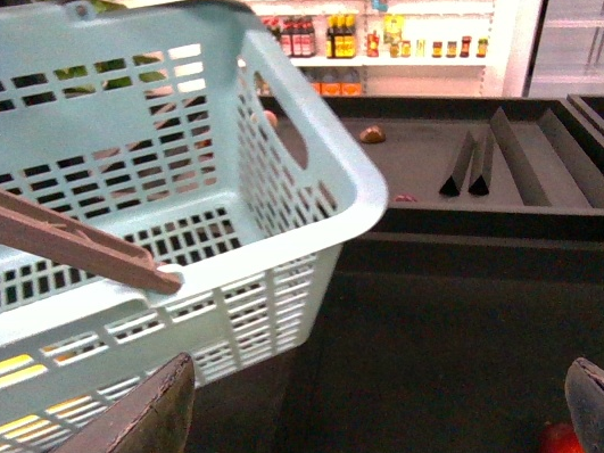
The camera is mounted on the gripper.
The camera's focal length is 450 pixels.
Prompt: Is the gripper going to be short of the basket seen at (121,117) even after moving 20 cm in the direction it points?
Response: Yes

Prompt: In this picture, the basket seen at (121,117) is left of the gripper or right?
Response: left

